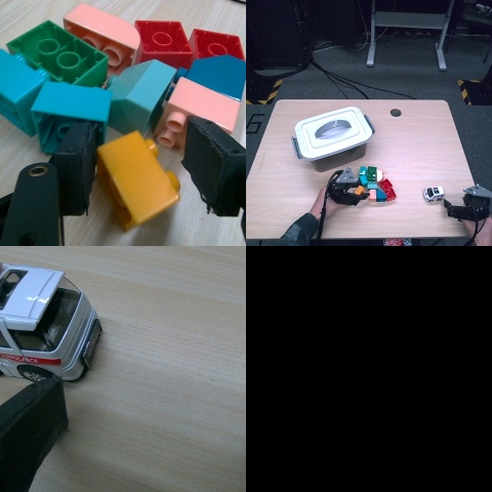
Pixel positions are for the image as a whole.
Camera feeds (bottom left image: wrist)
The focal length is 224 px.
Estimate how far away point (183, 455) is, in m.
0.09
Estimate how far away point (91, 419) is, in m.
0.10
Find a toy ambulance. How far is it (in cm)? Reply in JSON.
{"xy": [20, 325], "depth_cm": 7.5}
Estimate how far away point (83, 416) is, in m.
0.10
